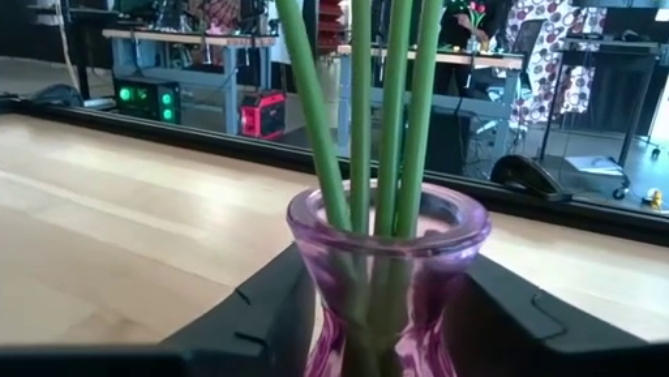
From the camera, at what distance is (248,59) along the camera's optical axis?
135.72 inches

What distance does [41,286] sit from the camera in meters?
0.239

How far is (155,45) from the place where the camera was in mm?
3362

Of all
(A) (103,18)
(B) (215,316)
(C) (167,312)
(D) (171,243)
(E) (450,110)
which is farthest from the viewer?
(A) (103,18)

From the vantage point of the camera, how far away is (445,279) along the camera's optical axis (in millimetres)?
83

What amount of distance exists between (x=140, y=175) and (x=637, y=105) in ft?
11.503

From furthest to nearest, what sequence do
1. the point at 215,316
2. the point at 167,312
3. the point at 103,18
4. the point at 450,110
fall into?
the point at 103,18 → the point at 450,110 → the point at 167,312 → the point at 215,316

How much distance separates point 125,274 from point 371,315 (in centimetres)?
21.8

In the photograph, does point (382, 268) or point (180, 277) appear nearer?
point (382, 268)

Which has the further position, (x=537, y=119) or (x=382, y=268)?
(x=537, y=119)

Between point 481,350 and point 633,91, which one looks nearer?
point 481,350

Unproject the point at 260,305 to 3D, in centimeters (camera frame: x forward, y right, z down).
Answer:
(6.7, -1.2, 1.8)

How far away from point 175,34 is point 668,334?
3.428 meters

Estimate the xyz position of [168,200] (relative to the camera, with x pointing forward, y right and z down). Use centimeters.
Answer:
(35.4, -13.9, 1.0)

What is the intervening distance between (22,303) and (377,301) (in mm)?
230

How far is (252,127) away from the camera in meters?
3.296

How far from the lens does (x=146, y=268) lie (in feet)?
0.860

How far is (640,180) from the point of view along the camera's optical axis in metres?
2.949

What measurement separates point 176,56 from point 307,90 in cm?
369.0

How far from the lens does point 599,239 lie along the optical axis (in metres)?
0.333

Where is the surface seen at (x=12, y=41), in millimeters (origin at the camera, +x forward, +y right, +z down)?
(4361, -3388, -1549)

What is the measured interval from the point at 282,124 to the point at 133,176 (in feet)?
10.662

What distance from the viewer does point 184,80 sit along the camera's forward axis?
129.29 inches
